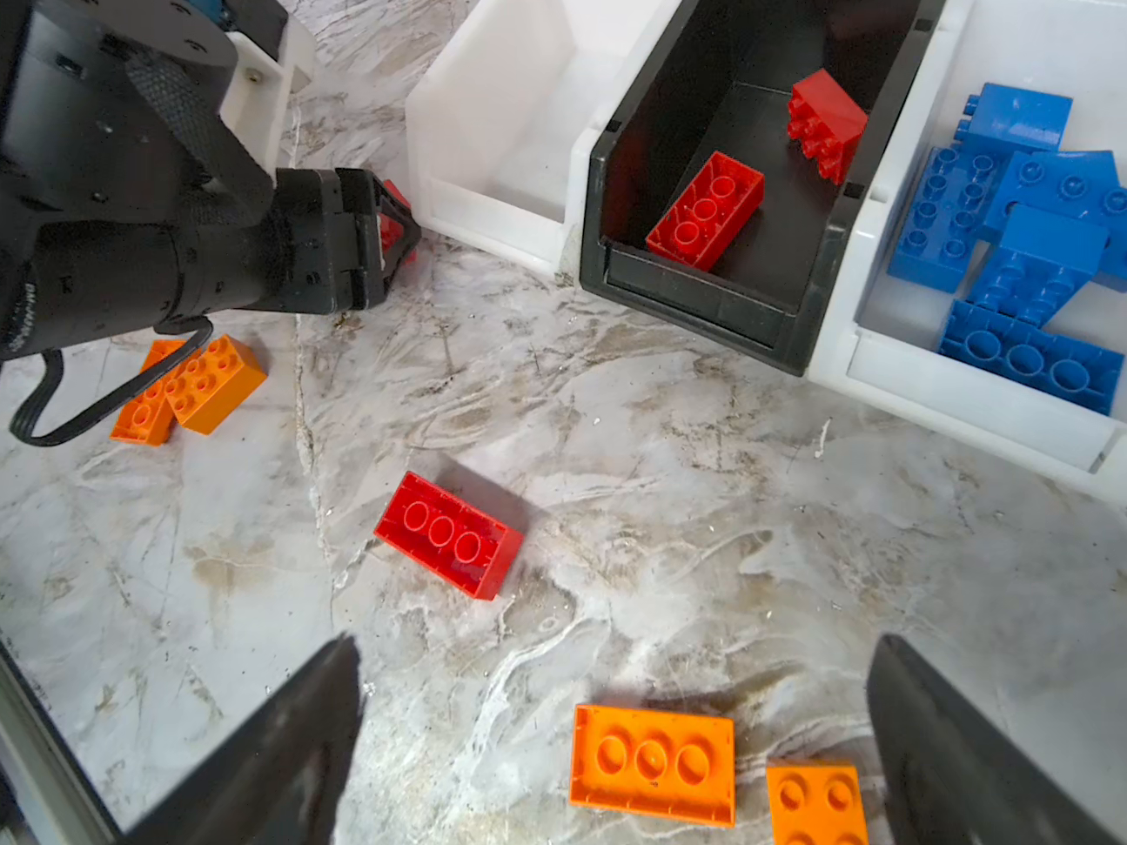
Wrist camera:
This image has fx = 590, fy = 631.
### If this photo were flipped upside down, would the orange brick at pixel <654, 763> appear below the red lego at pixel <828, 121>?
no

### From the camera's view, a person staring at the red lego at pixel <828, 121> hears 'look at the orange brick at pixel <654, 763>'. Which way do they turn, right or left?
left

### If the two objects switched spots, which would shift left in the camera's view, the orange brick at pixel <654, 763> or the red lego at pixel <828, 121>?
the red lego

